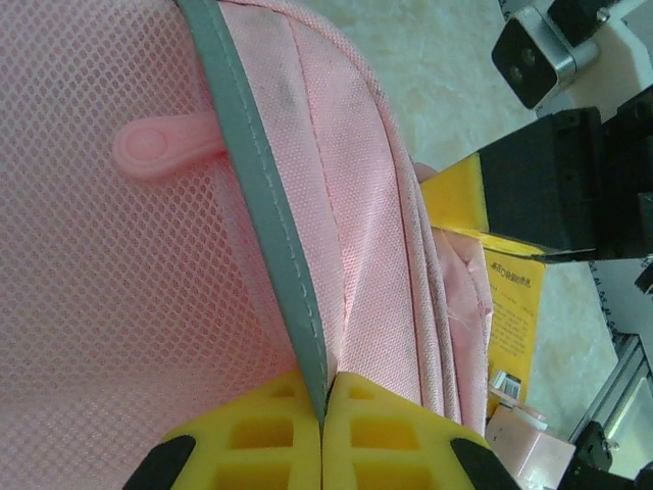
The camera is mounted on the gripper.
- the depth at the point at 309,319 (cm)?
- 7.9 centimeters
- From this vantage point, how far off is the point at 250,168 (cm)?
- 8.0 centimeters
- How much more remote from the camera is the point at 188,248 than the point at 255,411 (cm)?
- 2.8 centimeters
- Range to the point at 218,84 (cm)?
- 8.3 centimeters
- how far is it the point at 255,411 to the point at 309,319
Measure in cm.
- 2.0 centimeters
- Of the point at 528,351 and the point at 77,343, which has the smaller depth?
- the point at 77,343
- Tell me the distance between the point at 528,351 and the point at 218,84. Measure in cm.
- 51.3 centimeters
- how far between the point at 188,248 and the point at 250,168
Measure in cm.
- 3.2 centimeters
